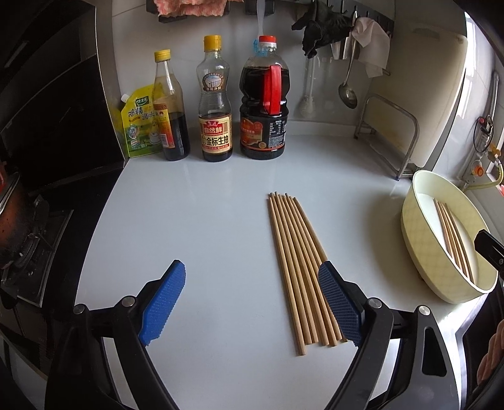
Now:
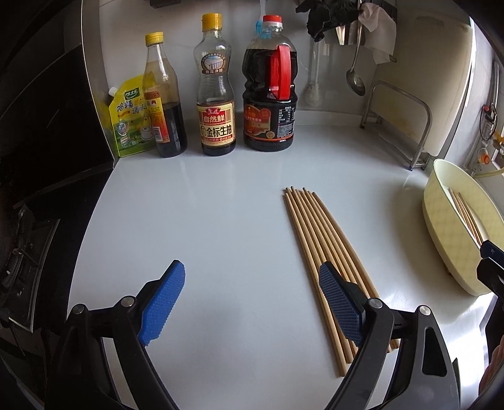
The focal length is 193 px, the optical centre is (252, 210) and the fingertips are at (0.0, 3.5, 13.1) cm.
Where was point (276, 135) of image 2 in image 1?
[267, 146]
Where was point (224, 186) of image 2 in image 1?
[219, 189]
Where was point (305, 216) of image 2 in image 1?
[283, 220]
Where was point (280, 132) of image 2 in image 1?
[271, 143]
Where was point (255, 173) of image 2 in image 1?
[247, 179]
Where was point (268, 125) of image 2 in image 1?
[260, 136]
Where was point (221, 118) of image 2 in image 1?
[219, 129]
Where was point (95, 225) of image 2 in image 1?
[104, 224]
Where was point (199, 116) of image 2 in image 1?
[201, 127]
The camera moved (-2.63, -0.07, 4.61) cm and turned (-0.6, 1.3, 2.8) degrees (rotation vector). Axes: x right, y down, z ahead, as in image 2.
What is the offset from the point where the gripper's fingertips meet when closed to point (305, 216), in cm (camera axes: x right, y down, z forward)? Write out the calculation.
Match in image 1: (283, 220)
Lens distortion: small
Without the rotation = (283, 220) rotated by (0.6, -1.3, -2.8) degrees = (279, 217)
Parallax in x = 279 − 305 = -26 px
Pixels from centre = 279 − 252 = 27 px
Depth = (focal length × move right − pixels from centre × move ahead) / parallax = (193 × (-2.63) − 27 × 4.61) / (-26) = (-507.59 − 124.47) / (-26) = -632.06 / (-26) = 24.3 cm
Right of the camera = (x − centre x) × depth / focal length = (305 − 252) × 24.3 / 193 = 6.7 cm
Down from the camera = (y − centre y) × depth / focal length = (216 − 210) × 24.3 / 193 = 0.8 cm
Offset = (right, down, depth) − fingertips = (6.7, 0.8, 24.3) − (0.0, 3.5, 13.1) = (6.7, -2.7, 11.2) cm
Between the fingers? no
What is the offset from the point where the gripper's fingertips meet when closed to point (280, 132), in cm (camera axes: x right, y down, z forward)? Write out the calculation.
Match in image 1: (271, 143)
Lens distortion: small
Without the rotation = (271, 143) rotated by (0.6, -1.3, -2.8) degrees = (263, 140)
Parallax in x = 263 − 280 = -17 px
Pixels from centre = 263 − 252 = 11 px
Depth = (focal length × move right − pixels from centre × move ahead) / parallax = (193 × (-2.63) − 11 × 4.61) / (-17) = (-507.59 − 50.71) / (-17) = -558.3 / (-17) = 32.8 cm
Right of the camera ≈ 5.1 cm
Down from the camera ≈ -14.1 cm
Offset = (right, down, depth) − fingertips = (5.1, -14.1, 32.8) − (0.0, 3.5, 13.1) = (5.1, -17.6, 19.7) cm
Between the fingers? no
